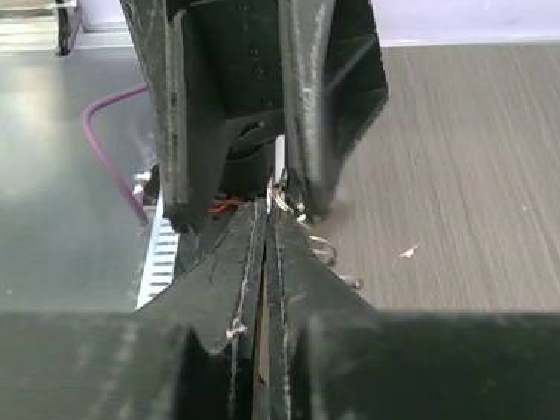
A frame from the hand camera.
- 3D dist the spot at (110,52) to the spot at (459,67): 0.453 m
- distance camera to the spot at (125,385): 0.040 m
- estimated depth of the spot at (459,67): 0.700 m
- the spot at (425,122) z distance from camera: 0.642 m
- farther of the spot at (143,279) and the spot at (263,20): The spot at (143,279)
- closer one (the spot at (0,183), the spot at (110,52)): The spot at (0,183)
